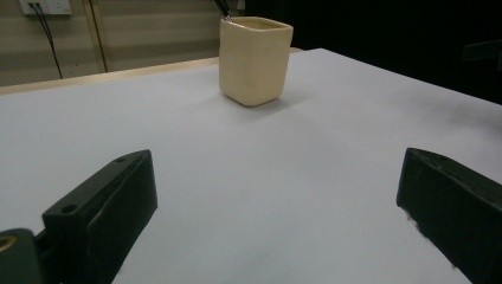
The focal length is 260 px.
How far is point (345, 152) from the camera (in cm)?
31.0
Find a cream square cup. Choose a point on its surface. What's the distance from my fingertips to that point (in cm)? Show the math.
Where the fingertips would meet: at (273, 159), depth: about 11.4 cm
Cream square cup: at (255, 38), depth: about 32.1 cm
Forward = object depth - fingertip depth = 32.1 - 11.4 = 20.7 cm
Right of the fingertips: about -0.5 cm
Down from the fingertips: about -13.7 cm
Straight-line distance = sqrt(forward^2 + right^2 + down^2) = sqrt(20.7^2 + (-0.5)^2 + (-13.7)^2) = 24.8 cm
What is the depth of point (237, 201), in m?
0.229
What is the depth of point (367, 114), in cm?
40.5
